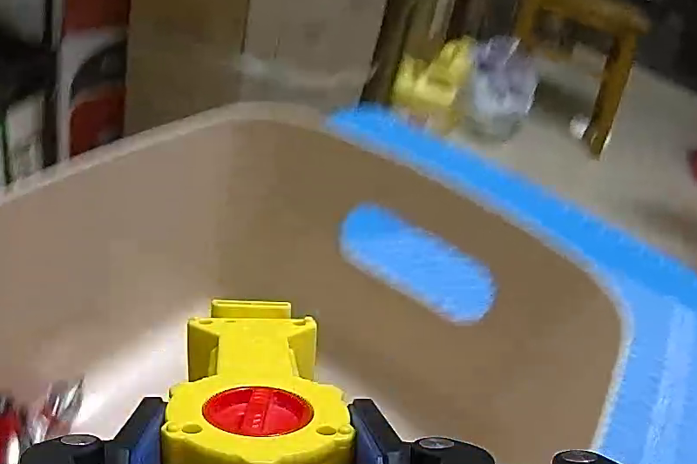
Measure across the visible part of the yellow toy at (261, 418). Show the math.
True size ≈ 3.4 cm
Opposite edges: (165, 416), (349, 420)
Apparent size = sqrt((349 - 165)^2 + (420 - 416)^2) = 184 px
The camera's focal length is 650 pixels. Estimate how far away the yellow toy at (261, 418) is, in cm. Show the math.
Depth = focal length * true size / apparent size = 650 * 3.4 / 184 = 12.0 cm
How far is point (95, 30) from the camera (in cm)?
98.8
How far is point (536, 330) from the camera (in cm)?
26.1
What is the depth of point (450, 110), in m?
1.400
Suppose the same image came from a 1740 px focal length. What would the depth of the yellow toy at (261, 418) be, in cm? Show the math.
Depth = focal length * true size / apparent size = 1740 * 3.4 / 184 = 32.2 cm
